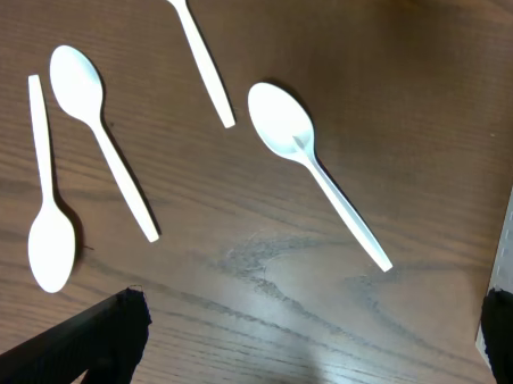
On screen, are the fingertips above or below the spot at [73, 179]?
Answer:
The fingertips appear below the spot at [73, 179] in the shot.
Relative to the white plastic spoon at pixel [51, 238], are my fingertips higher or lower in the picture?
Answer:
In the picture, the fingertips appear lower than the white plastic spoon at pixel [51, 238].
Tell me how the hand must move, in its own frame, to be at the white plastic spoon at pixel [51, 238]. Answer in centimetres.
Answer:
In the end effector's own frame, reaching the white plastic spoon at pixel [51, 238] takes a move of 20 cm to the left, 9 cm down and 16 cm forward.
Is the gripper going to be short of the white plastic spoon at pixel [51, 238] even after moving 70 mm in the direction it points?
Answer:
Yep.
